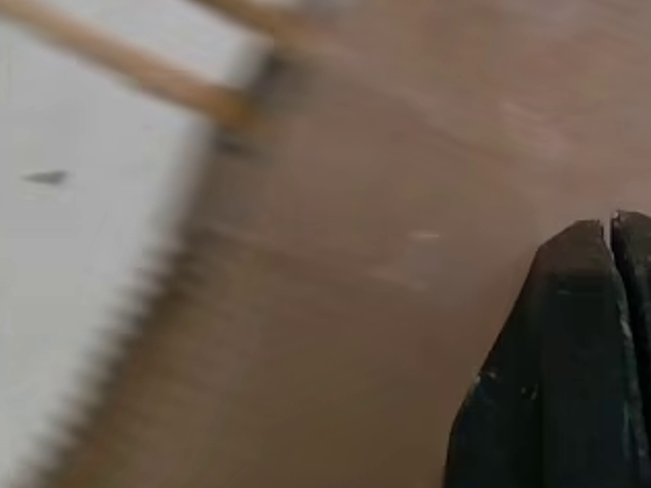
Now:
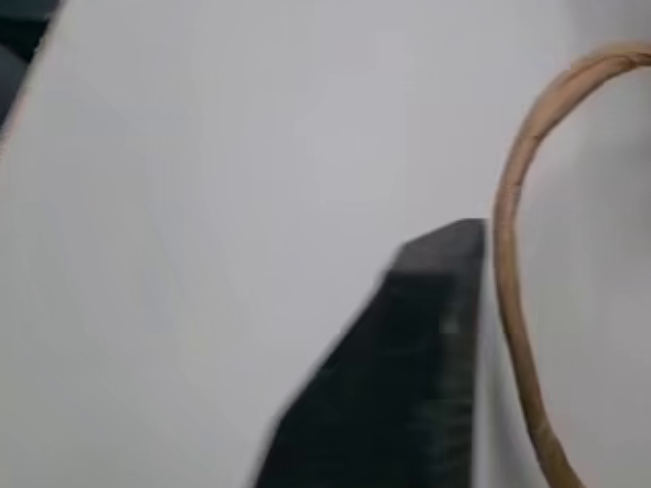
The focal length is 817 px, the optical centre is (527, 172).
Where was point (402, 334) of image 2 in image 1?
on the gripper
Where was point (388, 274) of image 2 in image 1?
on the gripper
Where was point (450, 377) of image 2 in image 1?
on the gripper
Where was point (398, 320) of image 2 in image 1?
on the gripper
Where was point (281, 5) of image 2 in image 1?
out of view
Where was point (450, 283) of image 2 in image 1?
on the gripper
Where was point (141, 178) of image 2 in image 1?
out of view
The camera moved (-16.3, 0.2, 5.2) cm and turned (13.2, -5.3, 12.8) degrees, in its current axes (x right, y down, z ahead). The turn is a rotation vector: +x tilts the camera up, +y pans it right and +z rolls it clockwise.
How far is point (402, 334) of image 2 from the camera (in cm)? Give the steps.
Match in image 1: it moves with the camera, so can't triangulate
Estimated depth ≈ 7.1 cm
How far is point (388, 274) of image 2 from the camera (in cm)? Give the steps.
Match in image 1: it moves with the camera, so can't triangulate
Estimated depth ≈ 7.9 cm
